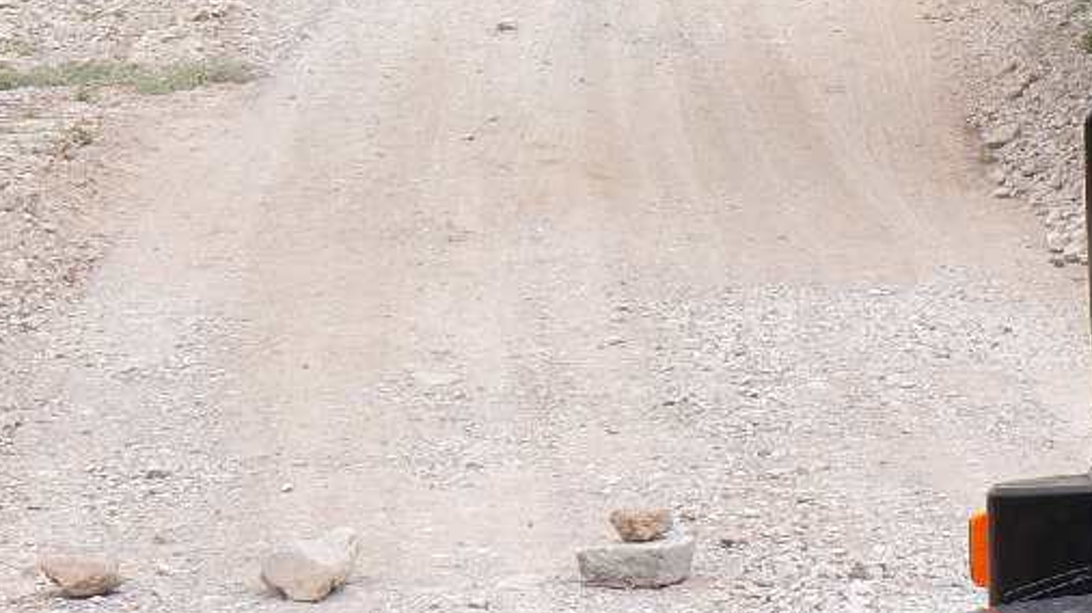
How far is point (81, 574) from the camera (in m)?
6.574
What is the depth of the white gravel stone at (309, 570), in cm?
655.9
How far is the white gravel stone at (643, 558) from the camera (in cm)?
653.5
